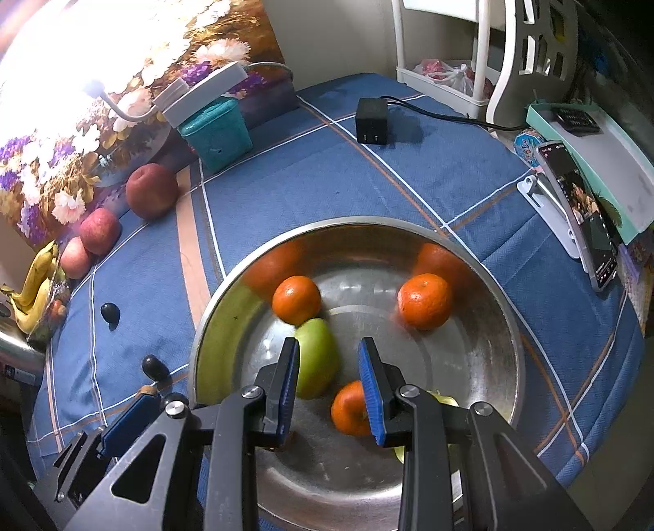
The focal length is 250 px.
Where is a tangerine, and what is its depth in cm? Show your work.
Location: (425, 297)
Opposite edges: (418, 274), (432, 328)
Apparent size = sqrt((432 - 418)**2 + (328 - 274)**2) = 56 px
True size ~ 3.7 cm
Depth = focal length * true size / apparent size = 250 * 3.7 / 56 = 16.5 cm
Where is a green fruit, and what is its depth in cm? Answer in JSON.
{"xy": [319, 351], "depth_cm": 15.8}
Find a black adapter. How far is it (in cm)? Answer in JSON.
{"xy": [371, 119], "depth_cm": 23.6}
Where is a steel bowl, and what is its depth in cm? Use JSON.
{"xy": [330, 480], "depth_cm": 13.7}
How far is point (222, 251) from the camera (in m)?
0.234
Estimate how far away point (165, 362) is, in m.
0.194
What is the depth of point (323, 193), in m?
0.243
